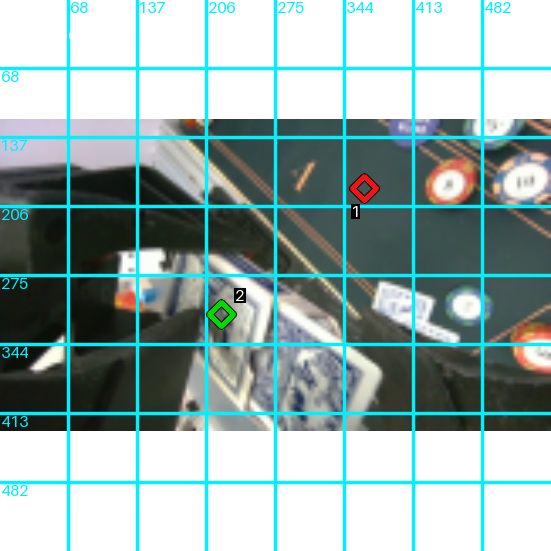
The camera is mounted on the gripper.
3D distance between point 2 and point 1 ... 0.26 metres.
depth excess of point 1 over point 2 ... 0.18 metres.
